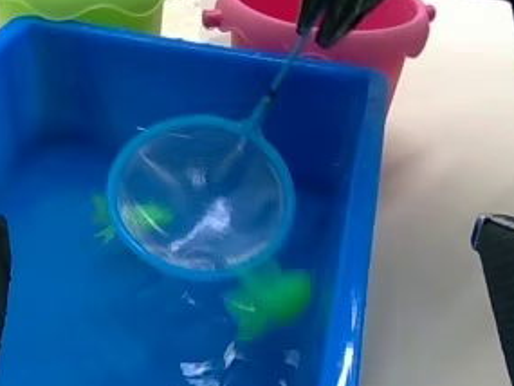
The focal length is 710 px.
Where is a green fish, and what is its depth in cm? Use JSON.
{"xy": [273, 296], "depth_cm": 27.9}
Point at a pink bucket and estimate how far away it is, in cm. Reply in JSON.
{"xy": [385, 47], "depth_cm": 29.2}
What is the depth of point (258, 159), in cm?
28.8
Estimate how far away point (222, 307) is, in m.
0.280
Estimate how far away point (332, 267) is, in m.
0.233
